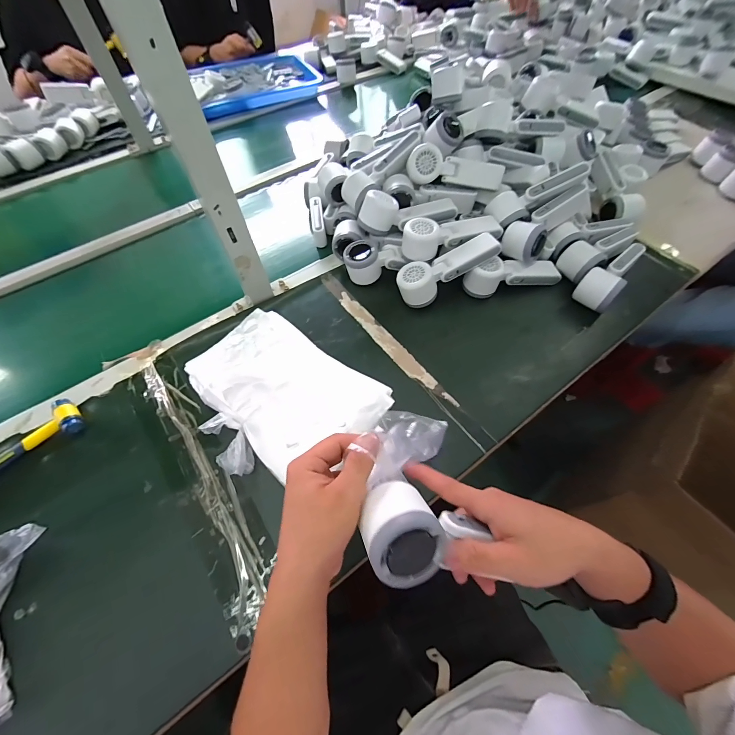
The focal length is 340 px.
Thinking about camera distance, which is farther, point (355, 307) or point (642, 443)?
point (642, 443)

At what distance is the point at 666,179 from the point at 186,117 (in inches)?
41.49

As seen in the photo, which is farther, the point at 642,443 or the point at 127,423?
the point at 642,443

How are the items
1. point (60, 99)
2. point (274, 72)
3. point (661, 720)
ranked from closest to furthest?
point (661, 720) → point (60, 99) → point (274, 72)

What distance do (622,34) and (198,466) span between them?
1554 millimetres

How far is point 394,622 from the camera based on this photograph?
0.477 m

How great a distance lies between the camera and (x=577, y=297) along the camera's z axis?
1.835 ft

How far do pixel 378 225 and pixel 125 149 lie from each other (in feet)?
2.588

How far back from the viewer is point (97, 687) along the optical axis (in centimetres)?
35.5

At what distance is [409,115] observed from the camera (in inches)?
25.27

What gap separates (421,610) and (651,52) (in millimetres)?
1474

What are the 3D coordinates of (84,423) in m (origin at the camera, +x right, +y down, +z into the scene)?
(-0.390, 0.078, 0.462)

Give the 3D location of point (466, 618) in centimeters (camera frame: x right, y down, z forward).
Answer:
(13.8, 35.1, 46.9)

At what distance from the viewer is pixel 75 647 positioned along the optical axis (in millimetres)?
364

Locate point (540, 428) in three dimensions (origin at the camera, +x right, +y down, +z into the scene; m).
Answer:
(0.750, 0.265, 1.456)

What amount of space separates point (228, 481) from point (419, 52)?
1.434 meters

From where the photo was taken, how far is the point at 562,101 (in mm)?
669

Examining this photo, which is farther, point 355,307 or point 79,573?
point 355,307

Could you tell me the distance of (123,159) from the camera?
0.881 meters

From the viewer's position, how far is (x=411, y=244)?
0.540 metres

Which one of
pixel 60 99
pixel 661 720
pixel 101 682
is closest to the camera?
pixel 101 682

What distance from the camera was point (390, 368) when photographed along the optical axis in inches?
19.92

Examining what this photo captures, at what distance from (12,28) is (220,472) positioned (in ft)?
5.046
